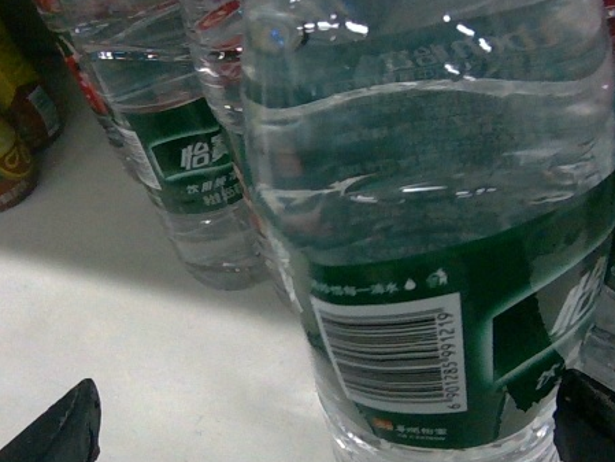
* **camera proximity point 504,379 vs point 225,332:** point 504,379
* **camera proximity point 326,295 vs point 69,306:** point 326,295
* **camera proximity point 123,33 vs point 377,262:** point 377,262
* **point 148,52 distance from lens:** 20.1 centimetres
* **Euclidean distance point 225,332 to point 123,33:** 14.7 centimetres
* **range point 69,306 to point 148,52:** 17.2 centimetres
